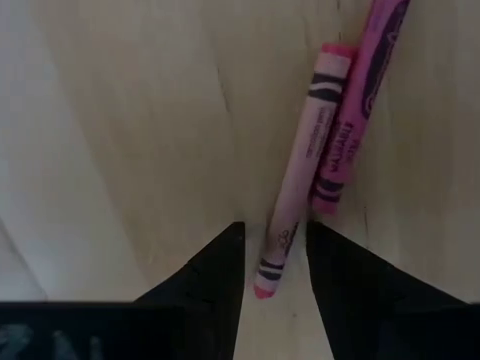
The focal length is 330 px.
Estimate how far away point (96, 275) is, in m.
0.129
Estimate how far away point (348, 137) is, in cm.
9.5
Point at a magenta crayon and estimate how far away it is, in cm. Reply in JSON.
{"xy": [357, 110], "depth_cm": 9.2}
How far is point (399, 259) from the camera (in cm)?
11.5
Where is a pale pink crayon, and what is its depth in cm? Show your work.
Pixel: (298, 180)
Edges: (265, 297), (339, 44)
Apparent size = √((339 - 265)² + (297 - 44)²) = 264 px
Real size ≈ 8.8 cm
Depth = focal length × real size / apparent size = 330 × 8.8 / 264 = 11.0 cm
